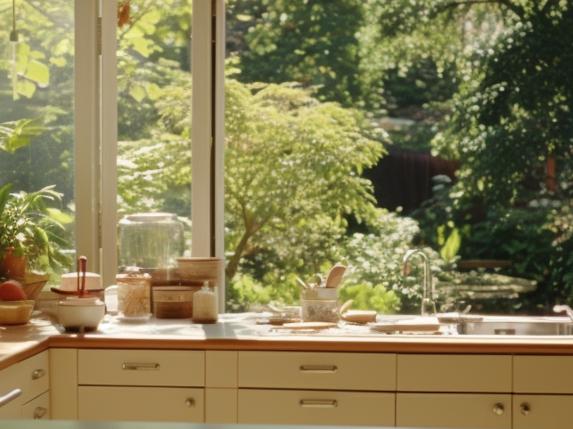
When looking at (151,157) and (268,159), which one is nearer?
(151,157)

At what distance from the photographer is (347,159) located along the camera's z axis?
9571 mm

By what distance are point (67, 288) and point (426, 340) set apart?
1415 millimetres

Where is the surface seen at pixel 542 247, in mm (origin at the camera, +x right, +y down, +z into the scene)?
(2124, 278, 9504)

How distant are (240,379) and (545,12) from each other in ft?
20.3

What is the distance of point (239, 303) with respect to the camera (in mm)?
9431

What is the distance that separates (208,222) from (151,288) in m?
0.38

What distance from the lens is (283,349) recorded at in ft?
13.1

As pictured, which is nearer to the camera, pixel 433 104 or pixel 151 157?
pixel 151 157

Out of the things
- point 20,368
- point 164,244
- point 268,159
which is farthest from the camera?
point 268,159

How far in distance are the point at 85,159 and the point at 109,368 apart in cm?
103

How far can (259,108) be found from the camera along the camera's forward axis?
944 centimetres

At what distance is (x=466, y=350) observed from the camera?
396 centimetres

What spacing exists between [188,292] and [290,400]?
697 mm

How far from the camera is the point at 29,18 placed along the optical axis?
469 centimetres

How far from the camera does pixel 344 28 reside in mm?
9860

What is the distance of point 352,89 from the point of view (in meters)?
9.89

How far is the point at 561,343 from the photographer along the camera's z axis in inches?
156

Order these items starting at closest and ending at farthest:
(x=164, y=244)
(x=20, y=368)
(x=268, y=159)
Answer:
(x=20, y=368)
(x=164, y=244)
(x=268, y=159)

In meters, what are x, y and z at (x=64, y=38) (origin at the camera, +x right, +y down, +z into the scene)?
(-0.93, -0.74, 4.68)

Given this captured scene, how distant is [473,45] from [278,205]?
84.3 inches

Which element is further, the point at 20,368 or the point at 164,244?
the point at 164,244

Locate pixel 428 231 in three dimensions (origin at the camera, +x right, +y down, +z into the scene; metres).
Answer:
(1.22, 0.15, 9.78)
